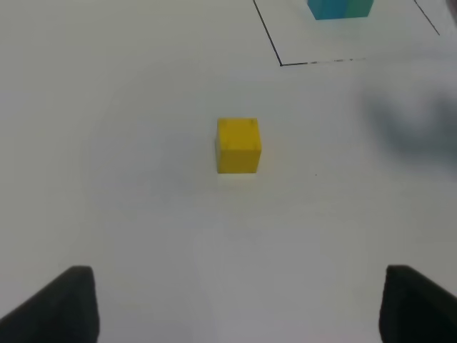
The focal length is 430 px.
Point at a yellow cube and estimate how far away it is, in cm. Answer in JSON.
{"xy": [238, 145], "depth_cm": 41.2}
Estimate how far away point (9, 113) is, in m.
0.469
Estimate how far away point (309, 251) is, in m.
0.396
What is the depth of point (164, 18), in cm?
58.9
